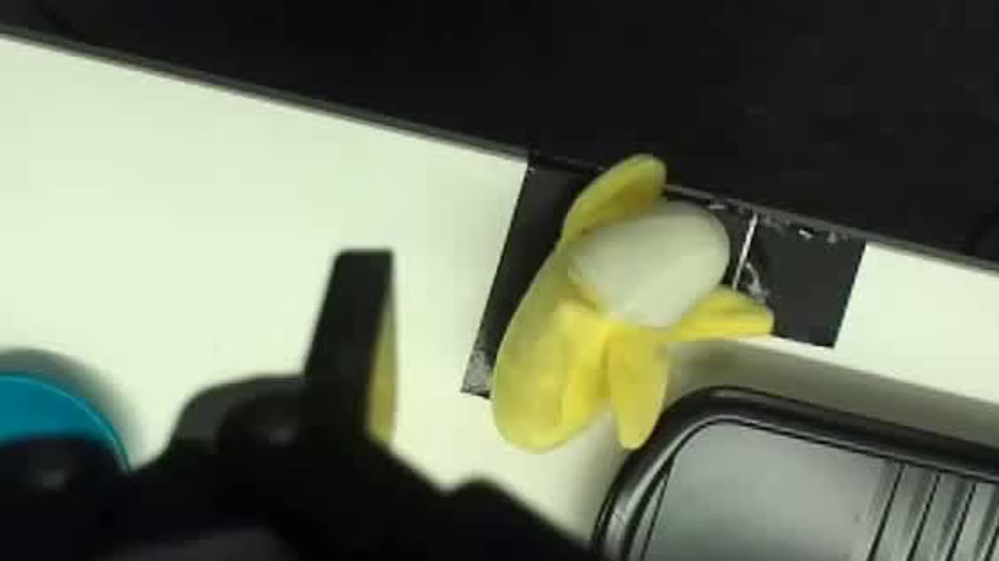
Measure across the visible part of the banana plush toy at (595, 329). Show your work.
Actual size ≈ 11.9 cm
Edge pixels: (492, 416), (721, 224)
Size in pixels = sqrt((721 - 492)^2 + (416 - 224)^2) = 299 px
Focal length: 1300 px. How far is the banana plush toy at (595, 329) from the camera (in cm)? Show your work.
Distance from the camera = focal length * actual size / size in pixels = 1300 * 11.9 / 299 = 51.7 cm
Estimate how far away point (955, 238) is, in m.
1.36
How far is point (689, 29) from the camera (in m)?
1.33
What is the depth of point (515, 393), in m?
0.51
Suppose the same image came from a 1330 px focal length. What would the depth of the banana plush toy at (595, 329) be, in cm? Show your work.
Distance from the camera = focal length * actual size / size in pixels = 1330 * 11.9 / 299 = 52.9 cm
